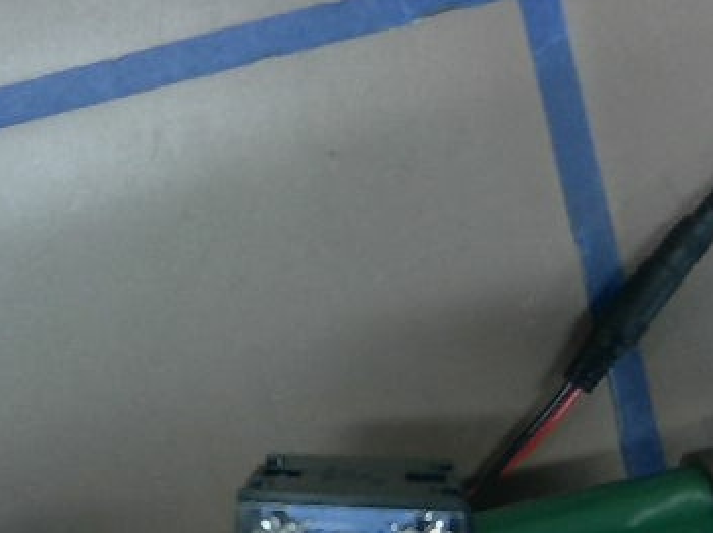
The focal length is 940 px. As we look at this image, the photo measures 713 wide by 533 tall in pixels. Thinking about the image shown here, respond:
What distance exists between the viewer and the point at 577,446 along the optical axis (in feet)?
0.816

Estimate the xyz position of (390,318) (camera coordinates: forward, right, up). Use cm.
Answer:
(24.5, 0.9, -1.3)

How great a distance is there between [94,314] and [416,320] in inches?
3.29

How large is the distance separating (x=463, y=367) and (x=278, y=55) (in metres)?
0.092

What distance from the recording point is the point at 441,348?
24.6 centimetres

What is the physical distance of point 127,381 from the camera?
0.797 ft

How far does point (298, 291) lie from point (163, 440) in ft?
0.174

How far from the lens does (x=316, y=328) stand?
9.61 inches

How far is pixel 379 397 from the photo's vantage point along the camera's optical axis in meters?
0.246

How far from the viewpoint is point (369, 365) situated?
9.66 inches

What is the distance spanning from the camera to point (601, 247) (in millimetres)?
246

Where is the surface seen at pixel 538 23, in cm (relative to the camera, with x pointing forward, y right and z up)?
(24.1, 4.5, 6.0)

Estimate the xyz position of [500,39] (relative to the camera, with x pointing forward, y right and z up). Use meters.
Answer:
(0.241, 0.035, 0.056)

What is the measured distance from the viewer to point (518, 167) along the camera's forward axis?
0.243 metres

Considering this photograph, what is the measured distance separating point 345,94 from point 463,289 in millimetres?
58

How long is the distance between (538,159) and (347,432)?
0.085 metres

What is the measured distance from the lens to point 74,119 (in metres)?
0.238

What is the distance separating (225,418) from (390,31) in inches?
4.22
